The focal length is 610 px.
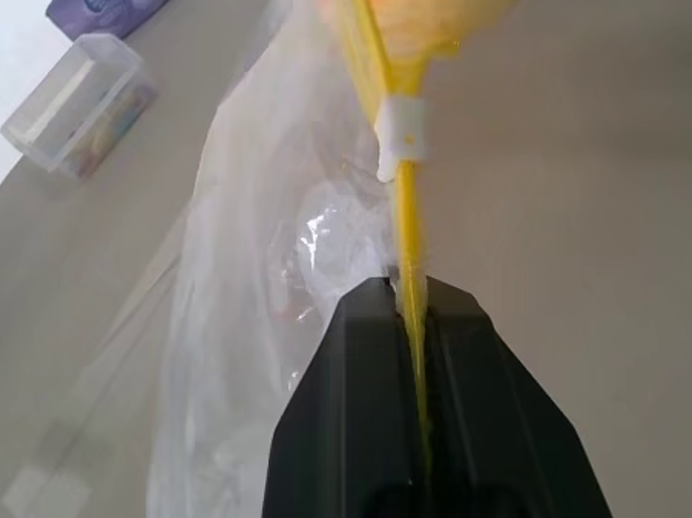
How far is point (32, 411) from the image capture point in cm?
27.3

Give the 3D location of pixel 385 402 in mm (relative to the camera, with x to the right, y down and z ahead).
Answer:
(4, 16, 66)

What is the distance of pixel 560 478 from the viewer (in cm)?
6.2

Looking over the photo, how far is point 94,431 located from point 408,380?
7.82 inches

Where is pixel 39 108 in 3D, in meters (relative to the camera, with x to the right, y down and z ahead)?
(-0.249, -0.123, 0.485)

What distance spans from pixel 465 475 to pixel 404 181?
4.1 centimetres

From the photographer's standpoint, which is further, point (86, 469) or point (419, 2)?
point (86, 469)

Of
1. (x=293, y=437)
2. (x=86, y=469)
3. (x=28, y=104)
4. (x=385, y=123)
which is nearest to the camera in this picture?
(x=293, y=437)

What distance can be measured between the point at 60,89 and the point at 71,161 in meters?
0.103

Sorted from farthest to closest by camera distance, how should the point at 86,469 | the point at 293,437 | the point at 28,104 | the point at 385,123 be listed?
the point at 28,104 → the point at 86,469 → the point at 385,123 → the point at 293,437

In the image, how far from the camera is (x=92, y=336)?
0.278 metres

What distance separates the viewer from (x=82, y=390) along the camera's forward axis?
0.256 metres

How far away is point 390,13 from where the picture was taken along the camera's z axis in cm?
11.2

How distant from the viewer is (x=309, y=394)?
70mm

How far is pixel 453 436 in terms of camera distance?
0.065m

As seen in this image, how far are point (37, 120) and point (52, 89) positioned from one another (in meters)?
0.028

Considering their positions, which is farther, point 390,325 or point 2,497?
point 2,497

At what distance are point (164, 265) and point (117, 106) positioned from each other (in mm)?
215

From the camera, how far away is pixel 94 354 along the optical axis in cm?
26.7

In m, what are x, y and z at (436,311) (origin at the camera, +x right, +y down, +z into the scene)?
(0.012, 0.007, 0.078)

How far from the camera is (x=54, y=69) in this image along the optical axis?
1.585ft

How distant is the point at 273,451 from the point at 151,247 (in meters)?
0.242

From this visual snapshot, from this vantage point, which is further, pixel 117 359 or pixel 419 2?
pixel 117 359
